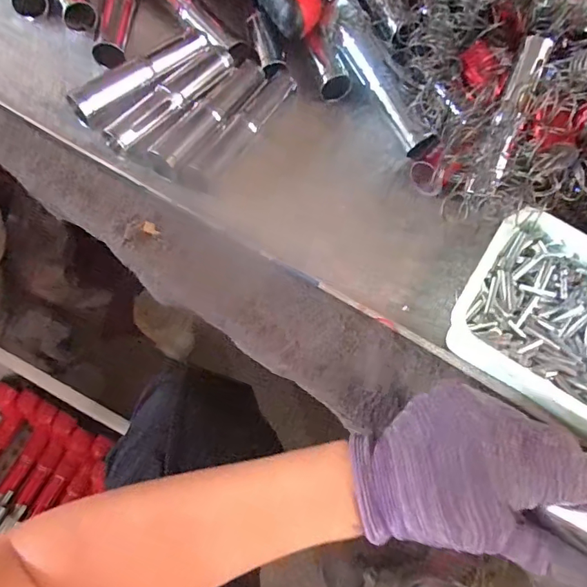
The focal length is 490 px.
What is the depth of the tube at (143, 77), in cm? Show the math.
Opposite edges: (74, 110), (203, 35)
Real size ≈ 12.1 cm
Size in pixels = √((203 − 74)² + (110 − 35)²) = 149 px
Distance = focal length × real size ÷ size in pixels = 490 × 12.1 ÷ 149 = 39.8 cm
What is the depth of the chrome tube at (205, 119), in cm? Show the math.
Opposite edges: (154, 170), (259, 67)
Real size ≈ 11.7 cm
Size in pixels = √((259 − 154)² + (170 − 67)²) = 147 px
Distance = focal length × real size ÷ size in pixels = 490 × 11.7 ÷ 147 = 39.0 cm
